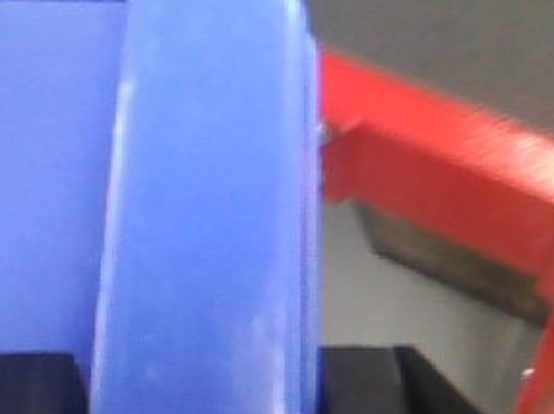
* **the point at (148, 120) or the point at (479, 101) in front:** point at (148, 120)
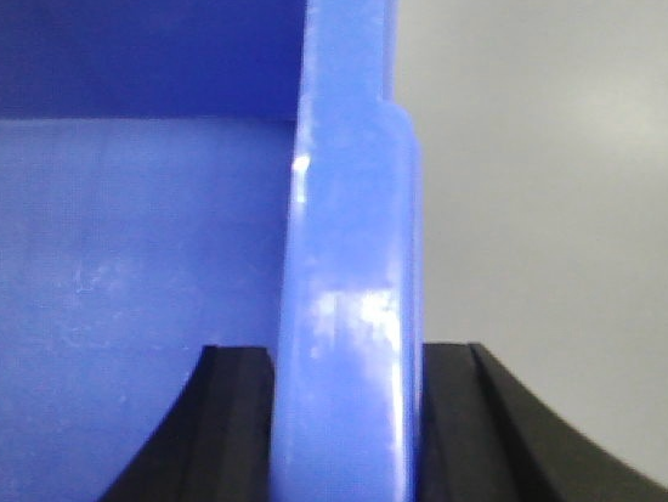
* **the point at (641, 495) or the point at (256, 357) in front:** point at (641, 495)
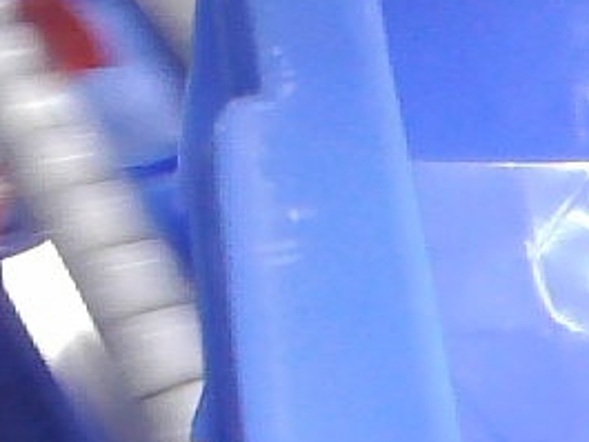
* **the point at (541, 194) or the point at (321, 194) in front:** point at (321, 194)
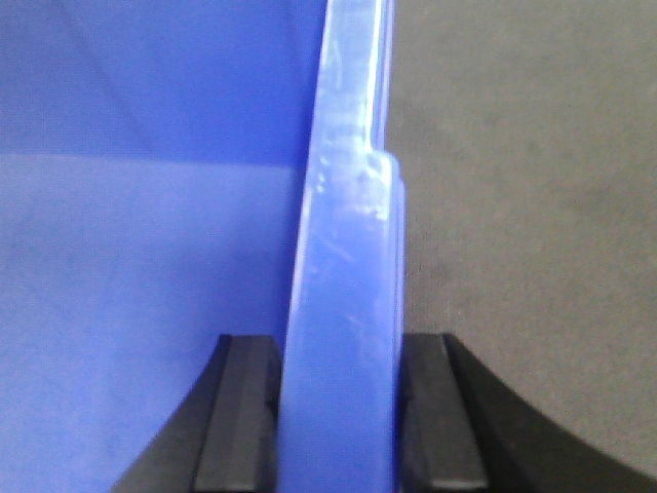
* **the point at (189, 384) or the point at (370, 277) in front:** point at (370, 277)
